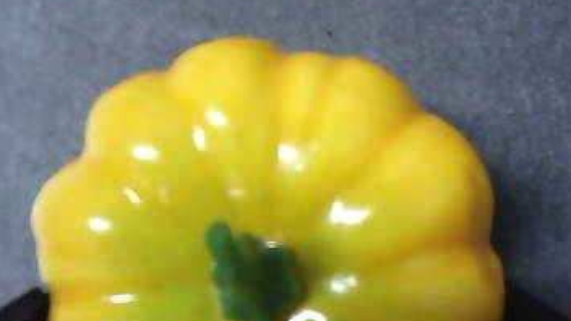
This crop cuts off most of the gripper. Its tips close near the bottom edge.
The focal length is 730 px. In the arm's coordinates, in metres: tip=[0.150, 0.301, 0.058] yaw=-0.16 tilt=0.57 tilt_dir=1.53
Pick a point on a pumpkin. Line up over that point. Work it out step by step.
Pumpkin: pixel (266, 276)
Going straight down, the gripper lands at: (274, 310)
Gap right in the picture ≈ 0.000 m
Gap up in the picture ≈ 0.005 m
Picture right, in the arm's axes = (cos(yaw), sin(yaw)) = (cos(-0.16), sin(-0.16)) = (0.987, -0.159)
Picture up, in the arm's axes = (-sin(yaw), cos(yaw)) = (0.159, 0.987)
Move = gap right * picture right + gap up * picture up = 0.000 * (0.987, -0.159) + 0.005 * (0.159, 0.987) = (0.001, 0.005) m
Goal = tip + move = (0.150, 0.301) + (0.001, 0.005) = (0.151, 0.306) m
Distance to move = sqrt(0.001^2 + 0.005^2) = 0.005 m
Lined up before the move (within 0.02 m)? 0.005 < 0.02, so yes
